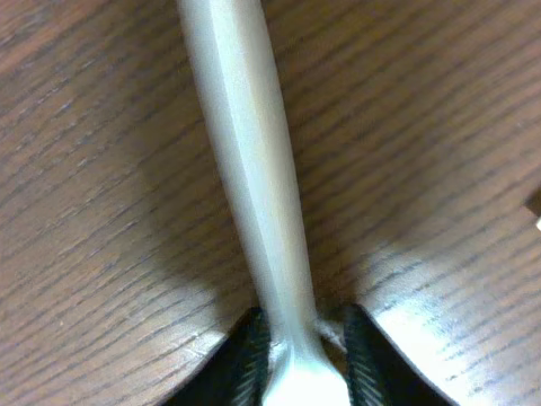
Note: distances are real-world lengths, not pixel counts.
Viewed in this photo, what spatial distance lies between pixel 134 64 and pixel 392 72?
0.06 m

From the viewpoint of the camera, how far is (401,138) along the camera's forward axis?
3.20 inches

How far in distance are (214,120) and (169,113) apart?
0.035ft

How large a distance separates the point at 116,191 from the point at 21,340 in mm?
54

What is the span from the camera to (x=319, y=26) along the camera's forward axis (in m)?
0.08

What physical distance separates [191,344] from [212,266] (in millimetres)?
25

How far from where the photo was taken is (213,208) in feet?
0.30

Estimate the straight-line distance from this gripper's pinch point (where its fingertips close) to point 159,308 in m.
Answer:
0.04

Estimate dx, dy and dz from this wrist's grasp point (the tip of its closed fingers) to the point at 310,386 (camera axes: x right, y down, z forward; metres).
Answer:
(0.003, 0.014, 0.002)

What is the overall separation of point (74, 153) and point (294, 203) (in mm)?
53

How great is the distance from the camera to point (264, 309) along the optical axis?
93 millimetres

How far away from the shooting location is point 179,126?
0.09m

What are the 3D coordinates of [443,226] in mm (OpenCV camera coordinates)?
(42, 6, 86)

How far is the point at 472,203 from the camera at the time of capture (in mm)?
84

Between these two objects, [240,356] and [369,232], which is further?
[369,232]

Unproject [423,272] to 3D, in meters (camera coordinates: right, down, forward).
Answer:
(0.039, 0.018, 0.090)

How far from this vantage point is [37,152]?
0.297ft

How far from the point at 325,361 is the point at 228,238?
42 mm

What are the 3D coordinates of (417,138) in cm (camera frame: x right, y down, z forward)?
(3.4, -1.5, 8.1)

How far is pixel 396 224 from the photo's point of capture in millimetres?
87

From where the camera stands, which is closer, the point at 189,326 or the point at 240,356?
the point at 240,356

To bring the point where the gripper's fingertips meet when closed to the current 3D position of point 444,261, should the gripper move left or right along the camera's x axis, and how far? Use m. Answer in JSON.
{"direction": "right", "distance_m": 0.036}

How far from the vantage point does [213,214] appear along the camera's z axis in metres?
0.09
